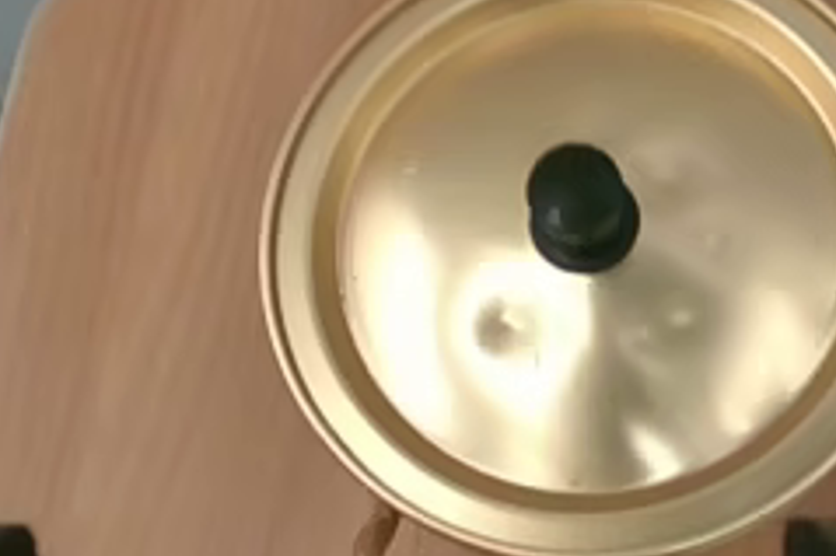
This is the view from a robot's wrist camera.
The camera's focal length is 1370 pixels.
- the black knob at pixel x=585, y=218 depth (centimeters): 32.4
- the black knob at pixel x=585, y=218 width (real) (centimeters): 2.7
